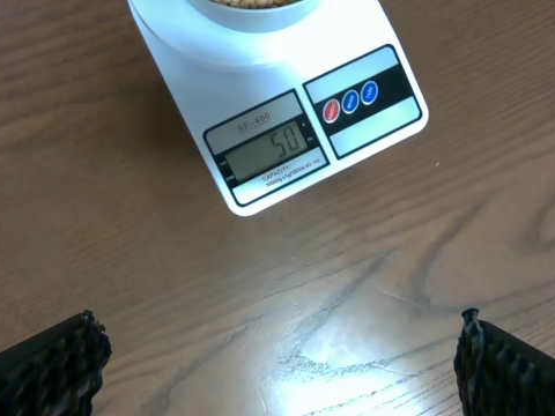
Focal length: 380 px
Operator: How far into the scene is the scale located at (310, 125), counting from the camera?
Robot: 249 mm
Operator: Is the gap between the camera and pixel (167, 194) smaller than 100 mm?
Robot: Nope
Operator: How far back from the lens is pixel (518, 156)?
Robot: 271 mm
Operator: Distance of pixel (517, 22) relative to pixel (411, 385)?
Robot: 279 mm
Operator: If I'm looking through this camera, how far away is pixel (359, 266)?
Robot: 263 mm
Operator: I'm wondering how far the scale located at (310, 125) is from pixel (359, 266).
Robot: 103 mm
